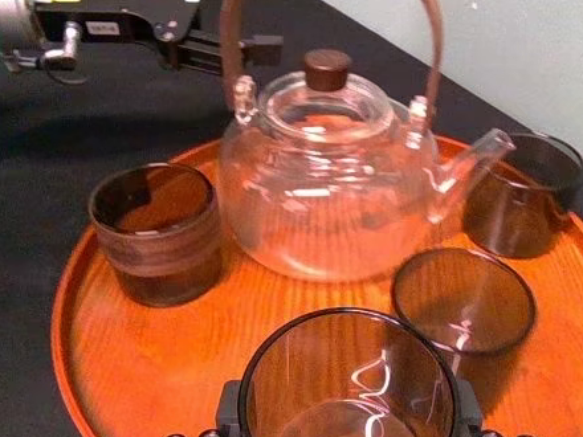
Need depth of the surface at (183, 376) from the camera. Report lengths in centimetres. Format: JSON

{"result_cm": 27.6}

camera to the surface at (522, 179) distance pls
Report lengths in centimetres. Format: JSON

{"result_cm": 35.2}

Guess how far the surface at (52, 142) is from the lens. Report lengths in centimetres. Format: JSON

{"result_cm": 47.8}

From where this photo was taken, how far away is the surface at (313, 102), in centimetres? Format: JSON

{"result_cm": 30.2}

